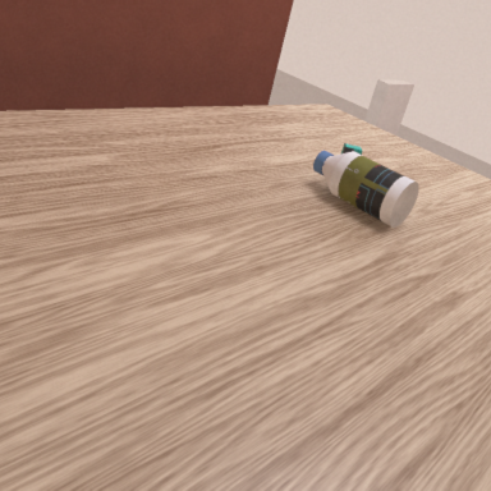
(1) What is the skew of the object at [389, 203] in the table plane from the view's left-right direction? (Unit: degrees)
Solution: 44
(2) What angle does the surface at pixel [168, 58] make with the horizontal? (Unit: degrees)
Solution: 90
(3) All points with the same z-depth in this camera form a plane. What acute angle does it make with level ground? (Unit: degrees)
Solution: 62
